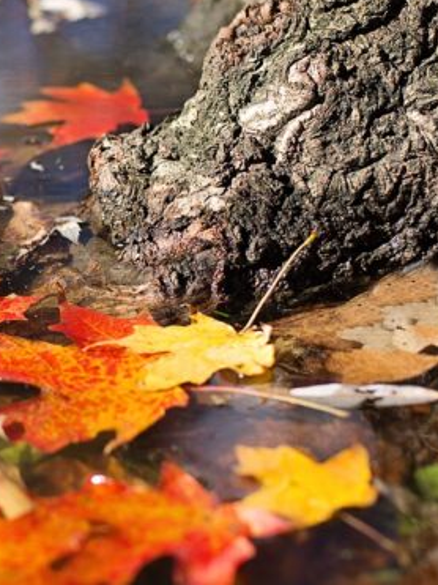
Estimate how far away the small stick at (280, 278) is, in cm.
180.7
